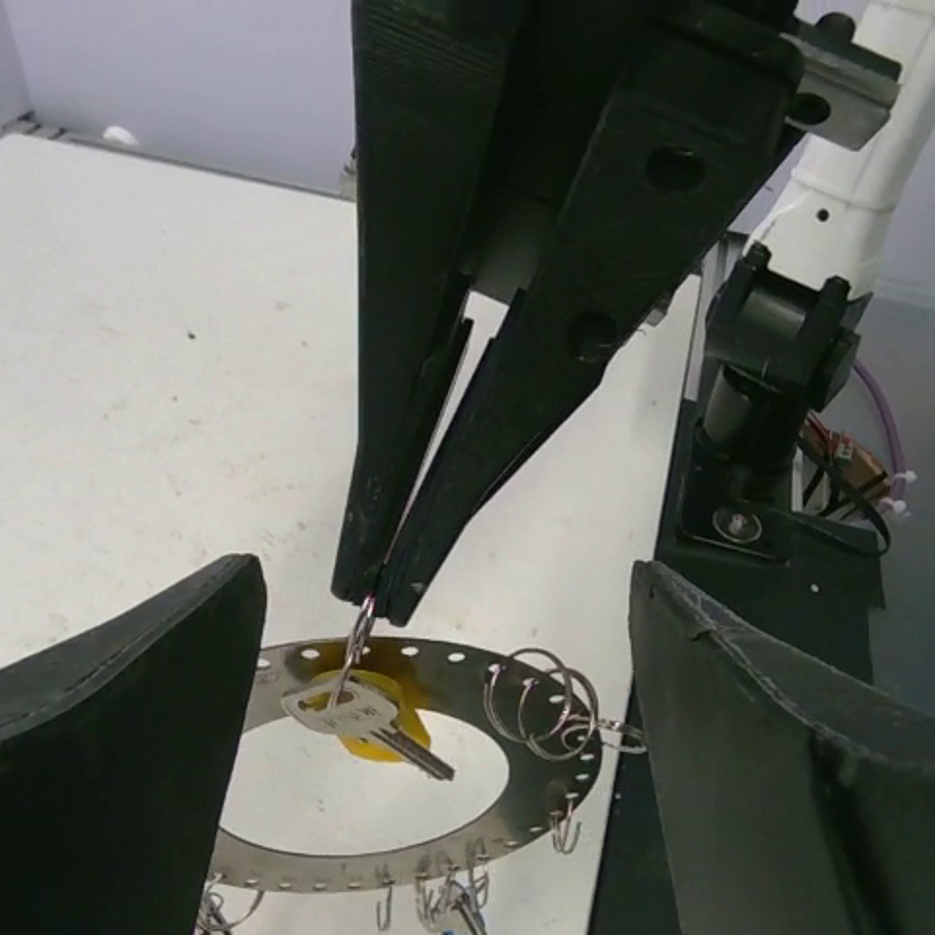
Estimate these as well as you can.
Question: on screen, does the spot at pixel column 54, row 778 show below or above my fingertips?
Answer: below

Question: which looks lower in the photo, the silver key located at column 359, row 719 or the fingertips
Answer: the silver key located at column 359, row 719

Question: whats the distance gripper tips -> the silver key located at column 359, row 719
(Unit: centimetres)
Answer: 6.8 cm

